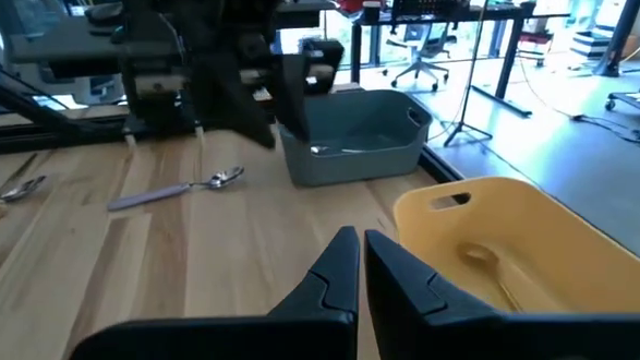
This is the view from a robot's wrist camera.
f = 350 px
In this image, which is closer: the spot at pixel (622, 103) or the spot at pixel (626, 27)?
Options: the spot at pixel (622, 103) | the spot at pixel (626, 27)
the spot at pixel (622, 103)
what depth is the spot at pixel (505, 100) at
Options: 1.97 m | 3.01 m | 4.60 m | 7.03 m
3.01 m
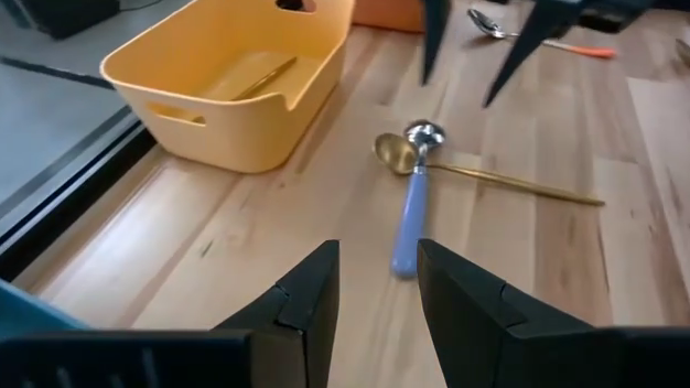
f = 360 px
In this image, which is closer: the spot at pixel (12, 127) or the spot at pixel (211, 20)?
Options: the spot at pixel (12, 127) | the spot at pixel (211, 20)
the spot at pixel (211, 20)
what depth is the spot at pixel (58, 77) at
Options: 0.97 m | 0.45 m | 0.21 m | 2.08 m
2.08 m
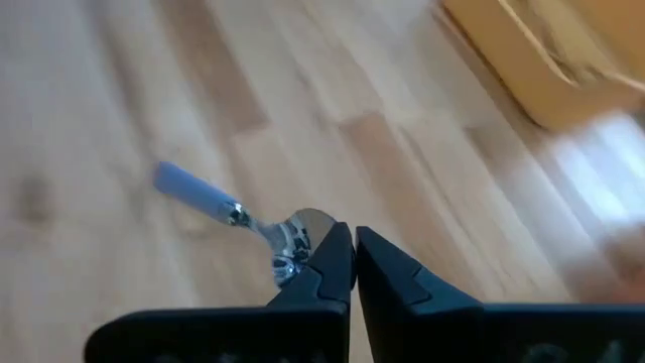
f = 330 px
In this image, which is closer: the spot at pixel (621, 39) or the spot at pixel (275, 190)?
Options: the spot at pixel (621, 39) | the spot at pixel (275, 190)
the spot at pixel (275, 190)
what depth is the spot at pixel (266, 55) at
Options: 0.26 m | 0.16 m | 0.43 m
0.26 m
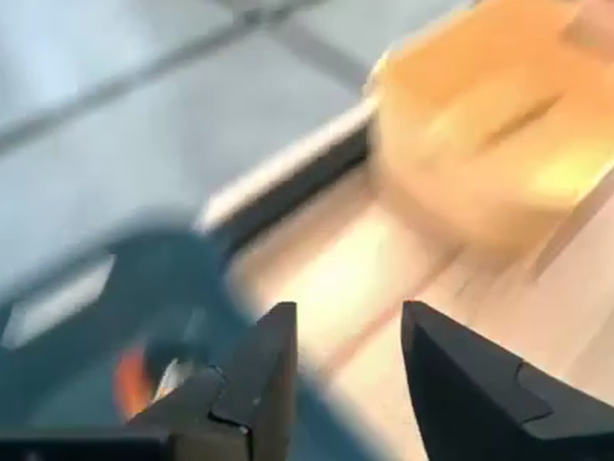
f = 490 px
In this image, which is closer: the spot at pixel (473, 434) or the spot at pixel (315, 445)?
Options: the spot at pixel (315, 445) | the spot at pixel (473, 434)
the spot at pixel (473, 434)
what depth is the spot at pixel (224, 85) at
Options: 2.71 m | 1.54 m
1.54 m
